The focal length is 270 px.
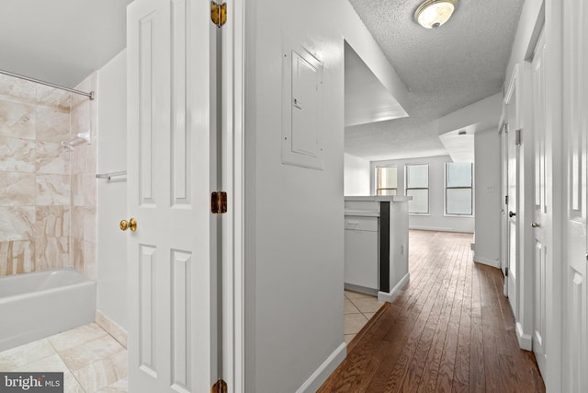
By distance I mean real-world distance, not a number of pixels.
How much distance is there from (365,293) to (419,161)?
746 cm

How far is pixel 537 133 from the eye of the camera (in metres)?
1.81

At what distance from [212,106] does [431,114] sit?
4.53 m

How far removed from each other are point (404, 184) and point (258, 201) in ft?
30.6

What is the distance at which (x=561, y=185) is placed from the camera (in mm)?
1151

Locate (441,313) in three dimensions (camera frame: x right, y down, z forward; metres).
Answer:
(1.37, 1.09, 2.55)

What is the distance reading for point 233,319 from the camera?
44.0 inches

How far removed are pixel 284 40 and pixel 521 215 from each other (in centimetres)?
211

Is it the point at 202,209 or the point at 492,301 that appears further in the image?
the point at 492,301

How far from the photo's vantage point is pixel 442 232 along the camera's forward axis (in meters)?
8.70

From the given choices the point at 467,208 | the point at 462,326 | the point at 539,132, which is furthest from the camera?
the point at 467,208

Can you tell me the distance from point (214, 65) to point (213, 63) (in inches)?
0.4

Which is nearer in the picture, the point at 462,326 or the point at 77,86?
the point at 462,326

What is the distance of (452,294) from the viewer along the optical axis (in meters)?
3.03

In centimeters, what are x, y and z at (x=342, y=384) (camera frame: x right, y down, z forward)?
(28, 109, 160)

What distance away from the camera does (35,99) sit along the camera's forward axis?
110 inches

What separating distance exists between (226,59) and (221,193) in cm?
56

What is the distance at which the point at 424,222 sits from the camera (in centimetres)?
924

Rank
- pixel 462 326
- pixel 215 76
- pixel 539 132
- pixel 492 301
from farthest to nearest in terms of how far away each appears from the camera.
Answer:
pixel 492 301 > pixel 462 326 > pixel 539 132 > pixel 215 76

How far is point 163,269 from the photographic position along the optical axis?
1300 mm

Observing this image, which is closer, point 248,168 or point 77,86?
point 248,168

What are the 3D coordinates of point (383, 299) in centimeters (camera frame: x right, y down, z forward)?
(94, 108, 287)

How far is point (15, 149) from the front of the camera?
2688 millimetres
